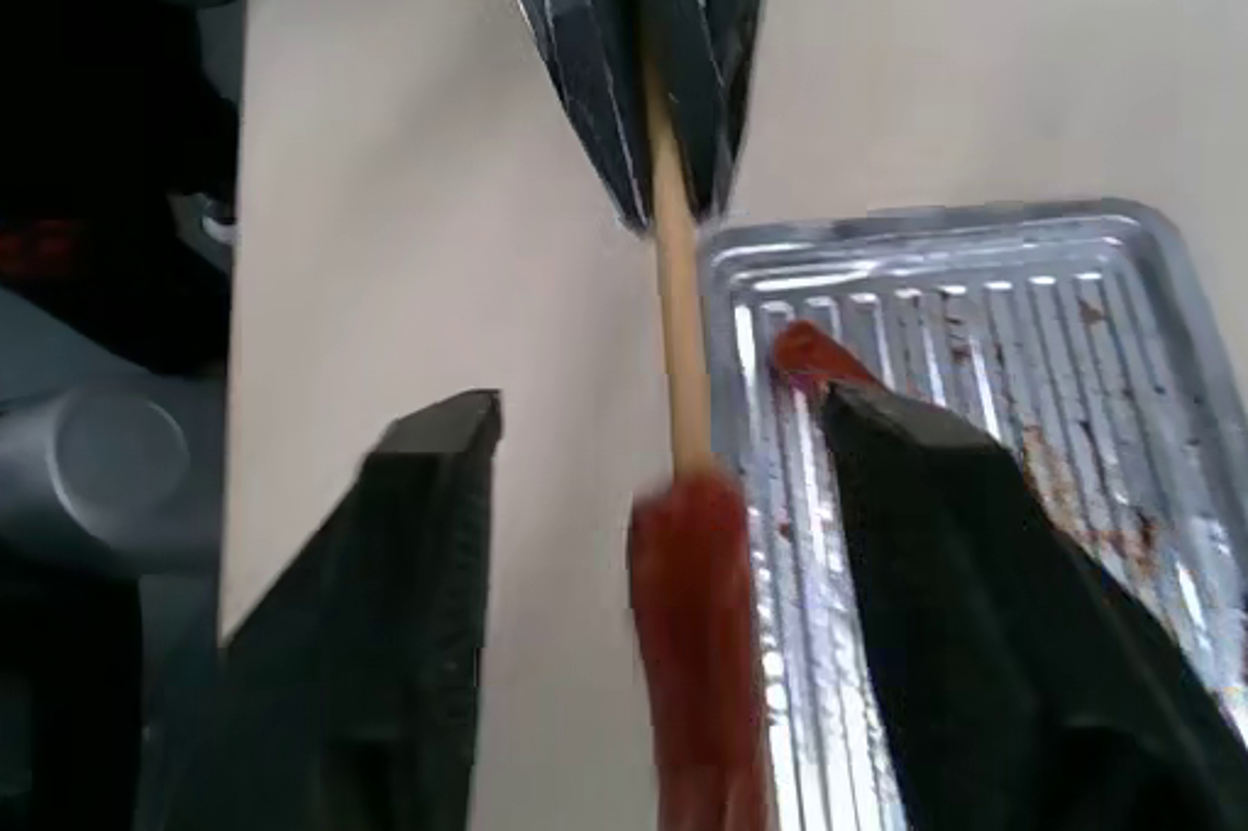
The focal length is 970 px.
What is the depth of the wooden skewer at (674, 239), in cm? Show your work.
Real size ≈ 4.7 cm
Endpoints: (661, 78), (694, 470)
Size in pixels = √((694 - 661)² + (470 - 78)²) = 393 px
Distance from the camera = focal length × real size / size in pixels = 970 × 4.7 / 393 = 11.6 cm
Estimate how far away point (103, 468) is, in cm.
41.2
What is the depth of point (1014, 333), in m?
0.26
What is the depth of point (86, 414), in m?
0.42
